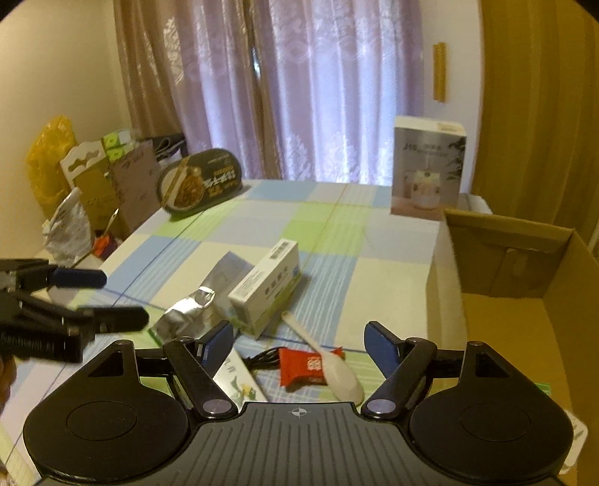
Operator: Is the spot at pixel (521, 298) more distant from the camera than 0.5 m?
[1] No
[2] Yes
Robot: [1]
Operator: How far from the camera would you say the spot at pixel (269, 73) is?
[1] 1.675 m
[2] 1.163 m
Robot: [2]
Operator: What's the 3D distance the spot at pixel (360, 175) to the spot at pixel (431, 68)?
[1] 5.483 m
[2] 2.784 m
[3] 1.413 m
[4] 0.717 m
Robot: [4]
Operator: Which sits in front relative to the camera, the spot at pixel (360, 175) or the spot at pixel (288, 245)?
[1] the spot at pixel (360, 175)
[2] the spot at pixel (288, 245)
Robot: [2]
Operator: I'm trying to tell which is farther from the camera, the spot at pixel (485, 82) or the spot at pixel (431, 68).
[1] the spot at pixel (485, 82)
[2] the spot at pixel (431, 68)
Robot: [2]
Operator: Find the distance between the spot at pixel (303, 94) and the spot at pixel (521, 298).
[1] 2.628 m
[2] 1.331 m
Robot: [2]
